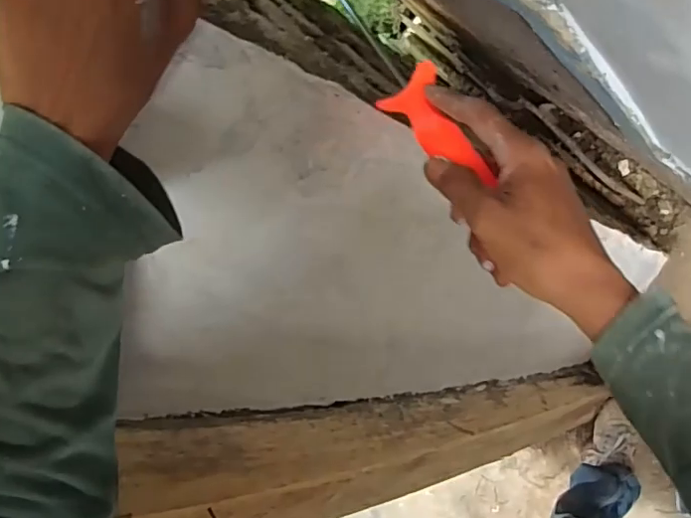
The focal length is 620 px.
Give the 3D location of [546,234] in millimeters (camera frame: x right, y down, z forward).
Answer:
(108, -13, 319)

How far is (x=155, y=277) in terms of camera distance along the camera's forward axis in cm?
39.4

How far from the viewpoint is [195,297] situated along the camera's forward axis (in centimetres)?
42.8

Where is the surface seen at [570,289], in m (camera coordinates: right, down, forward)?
(0.120, 0.017, 0.315)

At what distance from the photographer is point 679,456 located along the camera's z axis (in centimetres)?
28.5

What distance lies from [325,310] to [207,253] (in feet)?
0.486

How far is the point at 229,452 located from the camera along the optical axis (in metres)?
0.480

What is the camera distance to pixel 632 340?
29.6cm

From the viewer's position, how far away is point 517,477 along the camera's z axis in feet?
4.264

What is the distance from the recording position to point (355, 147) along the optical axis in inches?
17.26

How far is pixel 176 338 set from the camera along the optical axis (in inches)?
17.30

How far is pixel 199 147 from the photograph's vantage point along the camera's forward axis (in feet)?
1.185

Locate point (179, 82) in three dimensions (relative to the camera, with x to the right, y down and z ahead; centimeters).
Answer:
(-9.7, -9.3, 32.3)

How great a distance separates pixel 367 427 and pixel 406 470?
65 millimetres
